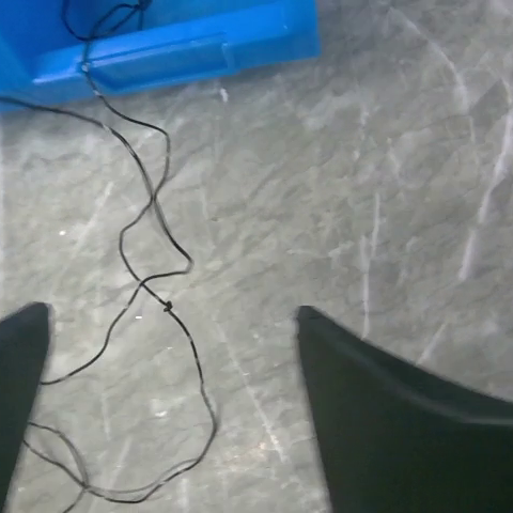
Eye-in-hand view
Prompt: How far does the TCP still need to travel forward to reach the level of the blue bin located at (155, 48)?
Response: It's 0.129 m.

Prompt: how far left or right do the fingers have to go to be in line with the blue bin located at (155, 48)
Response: Maybe 0.010 m left.

